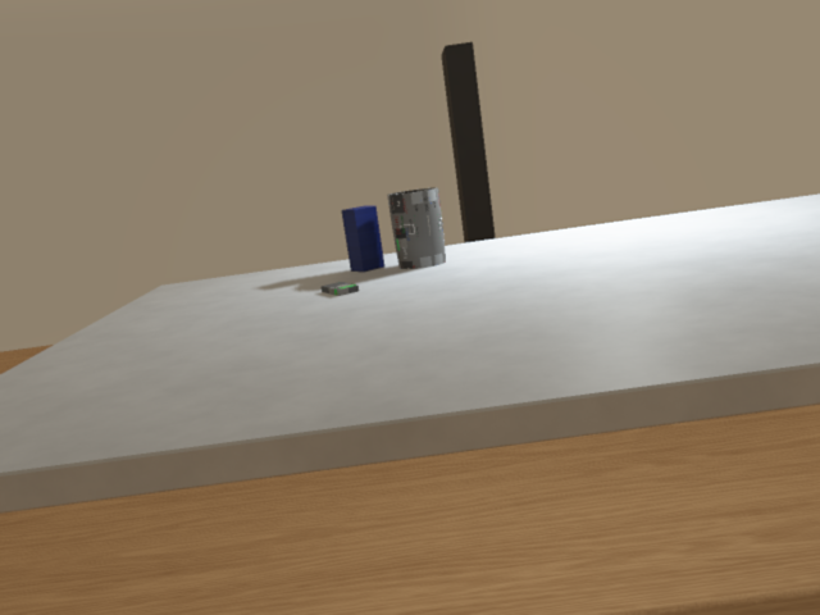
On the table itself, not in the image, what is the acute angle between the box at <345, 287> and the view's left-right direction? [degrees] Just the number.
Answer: 61
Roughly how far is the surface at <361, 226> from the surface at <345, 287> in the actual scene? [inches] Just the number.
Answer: 7.6
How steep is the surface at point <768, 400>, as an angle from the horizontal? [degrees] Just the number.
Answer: 90
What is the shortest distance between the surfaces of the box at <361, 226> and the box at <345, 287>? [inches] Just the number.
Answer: 4.7
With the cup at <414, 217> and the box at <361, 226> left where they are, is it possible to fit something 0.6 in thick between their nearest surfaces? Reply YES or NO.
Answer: YES.
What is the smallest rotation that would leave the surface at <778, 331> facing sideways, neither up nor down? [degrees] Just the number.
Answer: 90
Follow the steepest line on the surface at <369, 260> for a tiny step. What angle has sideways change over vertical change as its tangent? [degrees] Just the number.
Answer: 0
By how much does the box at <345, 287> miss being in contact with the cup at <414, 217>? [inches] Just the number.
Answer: 5.0
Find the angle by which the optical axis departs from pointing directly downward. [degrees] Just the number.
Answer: 78
